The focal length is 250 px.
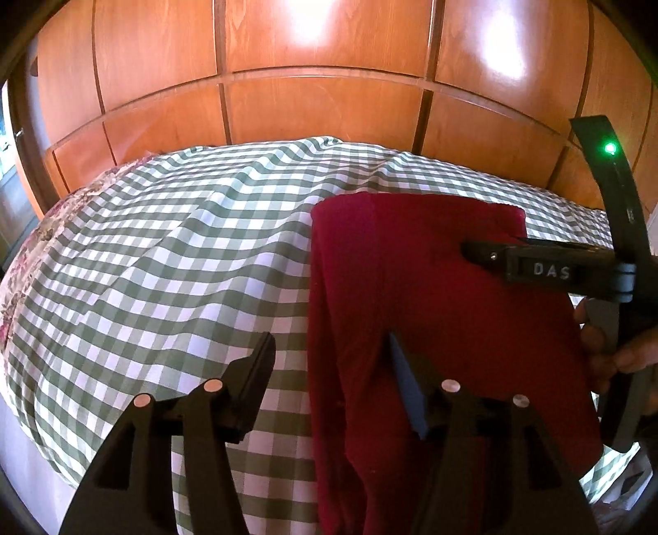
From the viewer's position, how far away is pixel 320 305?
5.59 inches

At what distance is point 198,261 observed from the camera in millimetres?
227

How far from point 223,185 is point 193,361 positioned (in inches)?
8.33

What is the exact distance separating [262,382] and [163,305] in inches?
6.11

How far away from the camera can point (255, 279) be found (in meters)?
0.204

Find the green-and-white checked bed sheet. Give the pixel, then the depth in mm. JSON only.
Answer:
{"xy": [184, 255], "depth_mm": 229}

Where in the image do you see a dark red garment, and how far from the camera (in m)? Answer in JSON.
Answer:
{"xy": [411, 288], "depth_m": 0.149}

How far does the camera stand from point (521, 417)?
53 mm

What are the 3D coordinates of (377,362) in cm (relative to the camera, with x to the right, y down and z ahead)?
(2.5, 4.3, 12.0)

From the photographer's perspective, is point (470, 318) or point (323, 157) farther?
point (323, 157)

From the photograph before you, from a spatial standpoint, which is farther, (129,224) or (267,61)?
(267,61)

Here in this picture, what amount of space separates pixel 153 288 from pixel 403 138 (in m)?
0.490

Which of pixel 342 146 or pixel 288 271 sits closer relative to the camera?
pixel 288 271

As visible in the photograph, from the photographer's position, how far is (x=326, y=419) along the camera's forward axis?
0.109 metres

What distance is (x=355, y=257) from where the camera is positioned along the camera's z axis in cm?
15.4

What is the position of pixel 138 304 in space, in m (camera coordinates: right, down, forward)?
(-0.175, 0.026, 0.187)

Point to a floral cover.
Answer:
(25, 267)

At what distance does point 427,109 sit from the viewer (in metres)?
0.385

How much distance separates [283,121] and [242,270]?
1.237ft

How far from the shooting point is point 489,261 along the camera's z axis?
6.03 inches
